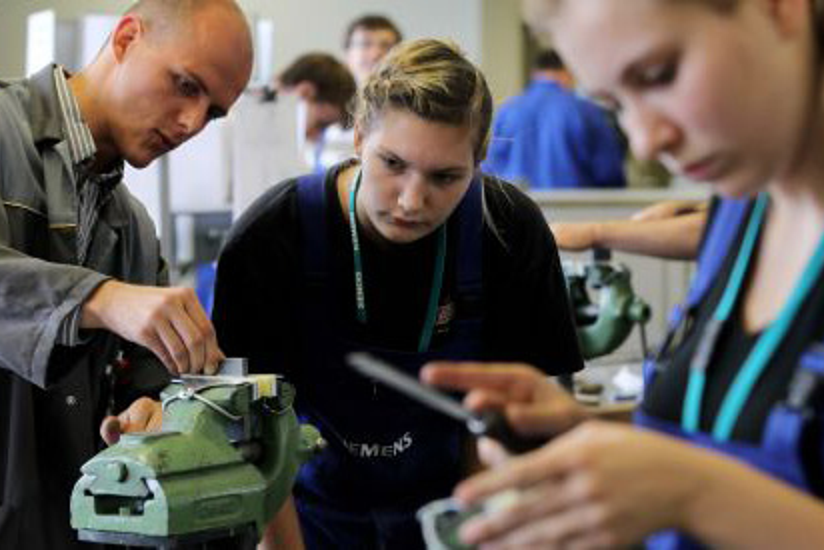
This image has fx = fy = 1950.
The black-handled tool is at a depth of 2.02 metres.
